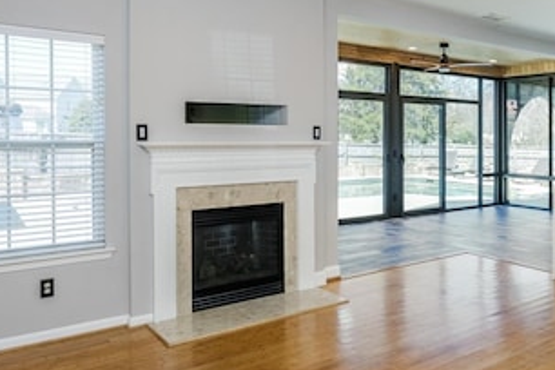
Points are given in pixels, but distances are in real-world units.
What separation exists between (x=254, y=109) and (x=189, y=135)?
2.07 feet

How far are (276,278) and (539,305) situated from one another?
227cm

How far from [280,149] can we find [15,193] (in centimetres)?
195

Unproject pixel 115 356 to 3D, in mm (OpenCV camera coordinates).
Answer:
(-1004, 1102, 3809)

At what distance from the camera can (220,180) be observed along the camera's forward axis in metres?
4.65

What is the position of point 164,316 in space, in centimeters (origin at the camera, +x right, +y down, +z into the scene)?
(-82, 100, 444)

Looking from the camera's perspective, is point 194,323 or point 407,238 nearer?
point 194,323

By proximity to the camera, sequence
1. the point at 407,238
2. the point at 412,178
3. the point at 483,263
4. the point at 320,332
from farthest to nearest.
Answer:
the point at 412,178, the point at 407,238, the point at 483,263, the point at 320,332

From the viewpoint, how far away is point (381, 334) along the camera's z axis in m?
3.87

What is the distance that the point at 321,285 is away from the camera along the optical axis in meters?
5.20

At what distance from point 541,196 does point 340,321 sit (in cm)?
719

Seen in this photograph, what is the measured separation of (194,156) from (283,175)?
82cm

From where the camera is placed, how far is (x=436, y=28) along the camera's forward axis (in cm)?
587

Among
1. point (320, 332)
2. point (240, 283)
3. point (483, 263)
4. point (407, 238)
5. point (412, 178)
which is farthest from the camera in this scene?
point (412, 178)

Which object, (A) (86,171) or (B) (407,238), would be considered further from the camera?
(B) (407,238)

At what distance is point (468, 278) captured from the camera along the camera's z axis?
5199mm

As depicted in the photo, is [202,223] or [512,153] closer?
[202,223]

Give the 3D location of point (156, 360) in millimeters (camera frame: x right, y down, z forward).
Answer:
(-730, 1109, 3703)

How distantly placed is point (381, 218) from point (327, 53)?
4.40m

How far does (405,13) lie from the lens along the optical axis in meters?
5.66

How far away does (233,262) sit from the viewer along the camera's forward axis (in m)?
4.87

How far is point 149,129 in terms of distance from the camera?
4397 millimetres

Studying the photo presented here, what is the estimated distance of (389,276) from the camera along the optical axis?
5446 mm
